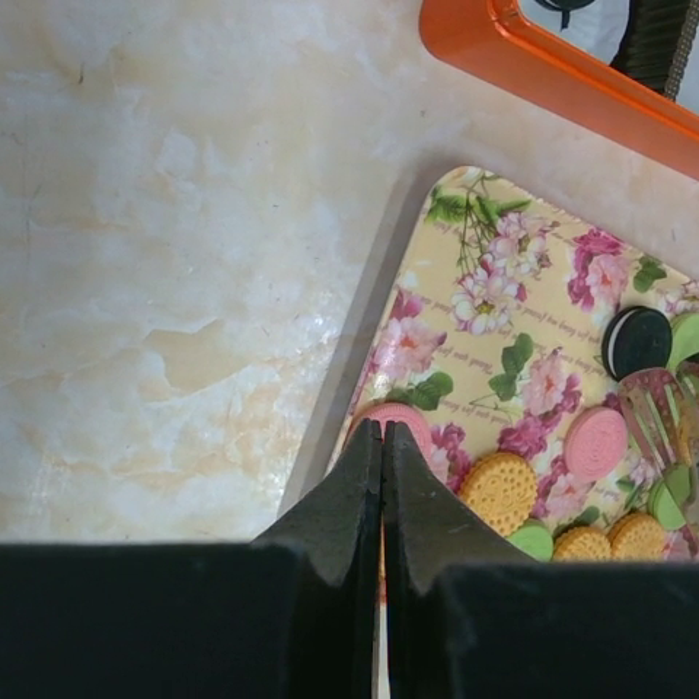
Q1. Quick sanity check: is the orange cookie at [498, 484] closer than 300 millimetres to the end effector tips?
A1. yes

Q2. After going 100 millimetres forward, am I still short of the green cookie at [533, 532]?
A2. no

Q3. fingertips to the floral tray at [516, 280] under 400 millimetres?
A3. yes

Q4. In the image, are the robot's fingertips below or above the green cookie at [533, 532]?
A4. above

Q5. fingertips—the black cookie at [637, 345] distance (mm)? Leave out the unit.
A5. 251

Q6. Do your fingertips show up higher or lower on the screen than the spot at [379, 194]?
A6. lower

